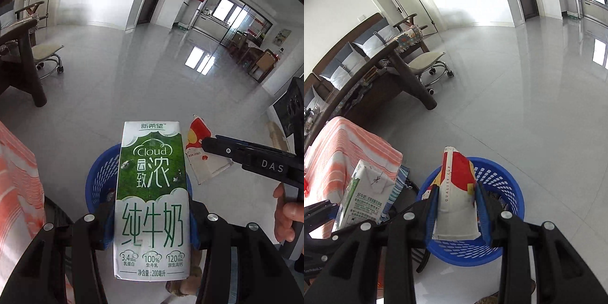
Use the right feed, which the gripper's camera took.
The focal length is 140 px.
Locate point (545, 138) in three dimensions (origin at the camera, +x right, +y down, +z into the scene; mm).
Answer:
(389, -60, 541)

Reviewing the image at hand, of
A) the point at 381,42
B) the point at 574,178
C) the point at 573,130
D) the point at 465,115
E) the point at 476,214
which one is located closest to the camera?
the point at 476,214

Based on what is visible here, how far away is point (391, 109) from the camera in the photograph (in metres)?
1.080

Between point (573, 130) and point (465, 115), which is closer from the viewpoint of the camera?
point (573, 130)

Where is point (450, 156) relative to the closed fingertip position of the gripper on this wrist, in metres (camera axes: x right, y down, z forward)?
(-0.006, -0.035, 0.007)

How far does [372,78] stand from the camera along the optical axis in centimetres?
86.7

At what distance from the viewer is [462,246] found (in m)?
0.347

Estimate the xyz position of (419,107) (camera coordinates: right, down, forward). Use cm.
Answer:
(-25.3, -30.9, 93.7)

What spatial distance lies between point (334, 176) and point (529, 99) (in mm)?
839

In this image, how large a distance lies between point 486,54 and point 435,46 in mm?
974

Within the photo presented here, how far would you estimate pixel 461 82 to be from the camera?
917 mm

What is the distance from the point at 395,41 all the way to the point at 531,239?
792 millimetres

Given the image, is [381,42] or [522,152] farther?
[381,42]

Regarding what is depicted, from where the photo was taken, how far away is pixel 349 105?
820 mm

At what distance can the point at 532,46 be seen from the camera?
90.8 centimetres

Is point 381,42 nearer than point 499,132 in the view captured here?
No

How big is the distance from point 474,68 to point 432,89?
0.365 m

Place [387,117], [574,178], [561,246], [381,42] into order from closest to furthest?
[561,246] < [574,178] < [387,117] < [381,42]

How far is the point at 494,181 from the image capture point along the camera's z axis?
380 millimetres

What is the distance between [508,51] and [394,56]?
94.2 centimetres

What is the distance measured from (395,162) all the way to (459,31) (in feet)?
7.596

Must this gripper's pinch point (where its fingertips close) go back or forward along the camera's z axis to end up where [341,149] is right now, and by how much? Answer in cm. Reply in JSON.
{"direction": "forward", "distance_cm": 9.7}

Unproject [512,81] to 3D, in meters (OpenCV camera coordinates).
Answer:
(0.348, -0.433, 0.762)

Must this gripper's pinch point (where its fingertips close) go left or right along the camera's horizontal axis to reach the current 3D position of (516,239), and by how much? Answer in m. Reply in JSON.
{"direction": "right", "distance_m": 0.028}

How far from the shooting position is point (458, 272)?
411mm

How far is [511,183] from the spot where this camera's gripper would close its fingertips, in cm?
19.2

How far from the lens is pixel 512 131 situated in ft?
2.010
